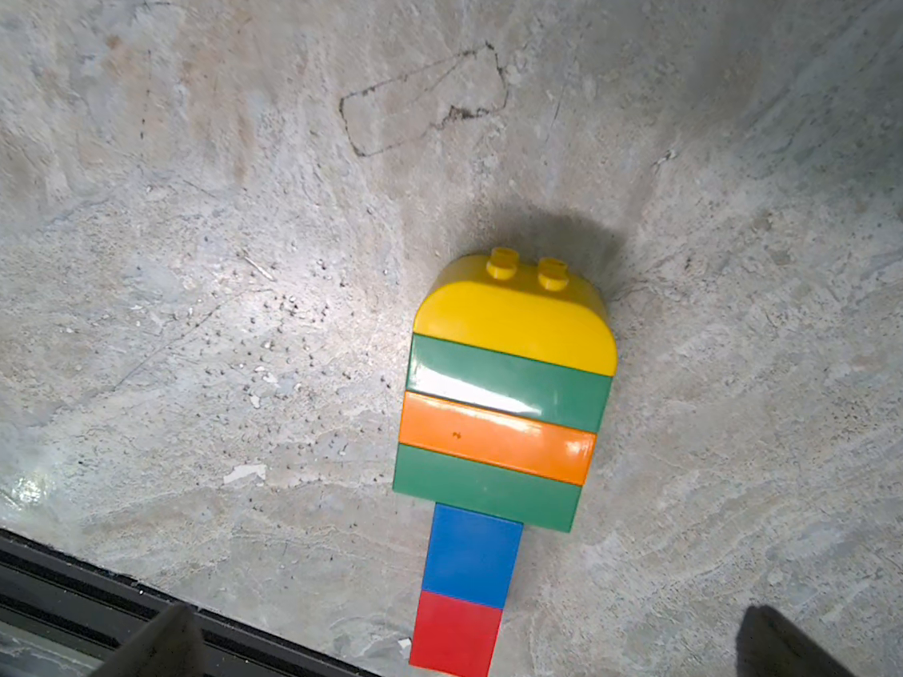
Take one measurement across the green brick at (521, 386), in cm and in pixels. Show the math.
Real span: about 6.3 cm
Opposite edges: (409, 362), (605, 405)
Apparent span = sqrt((605 - 409)^2 + (405 - 362)^2) = 201 px
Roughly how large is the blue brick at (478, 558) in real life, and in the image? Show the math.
Real span: about 3.2 cm
Opposite edges: (428, 546), (514, 567)
Apparent span = sqrt((514 - 428)^2 + (567 - 546)^2) = 89 px
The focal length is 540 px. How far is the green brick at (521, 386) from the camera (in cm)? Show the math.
Distance = focal length * real span / apparent span = 540 * 6.3 / 201 = 16.9 cm
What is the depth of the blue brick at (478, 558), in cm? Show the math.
Distance = focal length * real span / apparent span = 540 * 3.2 / 89 = 19.4 cm
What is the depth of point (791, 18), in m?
0.155
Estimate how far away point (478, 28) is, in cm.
16.6
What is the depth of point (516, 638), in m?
0.249
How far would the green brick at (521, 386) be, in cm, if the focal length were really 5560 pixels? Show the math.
Distance = focal length * real span / apparent span = 5560 * 6.3 / 201 = 174.3 cm
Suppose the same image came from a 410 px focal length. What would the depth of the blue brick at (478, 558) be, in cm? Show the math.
Distance = focal length * real span / apparent span = 410 * 3.2 / 89 = 14.7 cm
